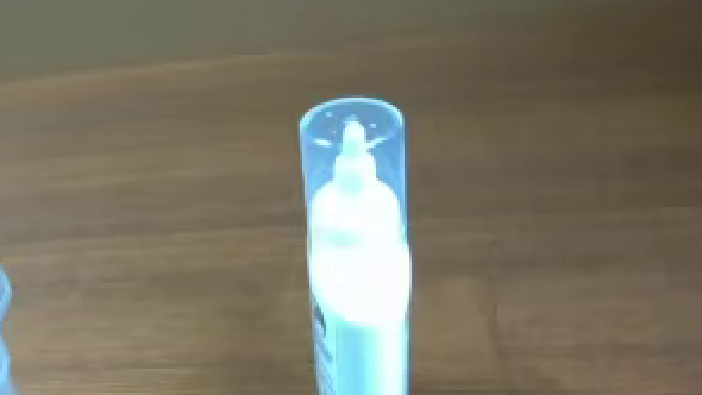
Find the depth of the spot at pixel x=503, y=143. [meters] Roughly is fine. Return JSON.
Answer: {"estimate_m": 0.47}
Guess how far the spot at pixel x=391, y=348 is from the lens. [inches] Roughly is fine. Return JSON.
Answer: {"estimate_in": 9}
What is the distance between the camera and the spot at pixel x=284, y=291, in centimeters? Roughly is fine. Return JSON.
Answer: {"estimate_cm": 38}
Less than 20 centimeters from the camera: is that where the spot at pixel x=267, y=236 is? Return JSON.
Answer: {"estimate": false}
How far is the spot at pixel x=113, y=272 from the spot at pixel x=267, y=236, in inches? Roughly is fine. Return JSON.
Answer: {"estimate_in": 3}
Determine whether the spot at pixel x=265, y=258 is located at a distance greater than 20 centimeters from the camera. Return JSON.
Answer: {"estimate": true}
